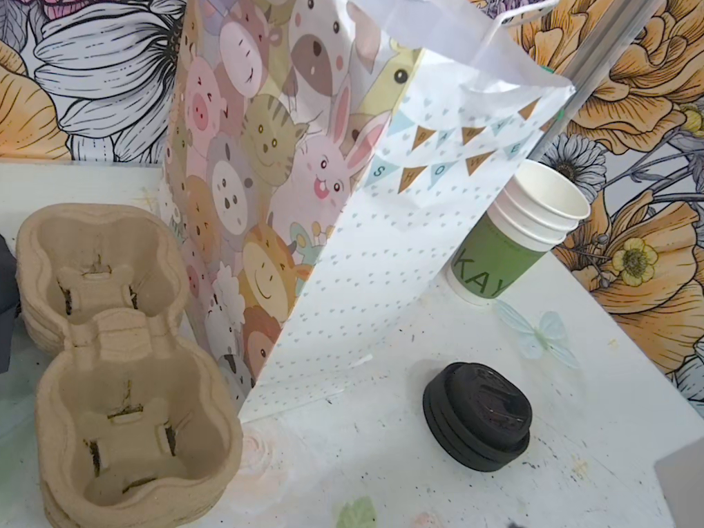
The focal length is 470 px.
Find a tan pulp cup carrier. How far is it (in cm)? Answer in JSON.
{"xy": [140, 437], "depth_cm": 29.4}
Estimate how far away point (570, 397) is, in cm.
50.4
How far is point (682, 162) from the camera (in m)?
0.627
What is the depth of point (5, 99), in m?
0.443
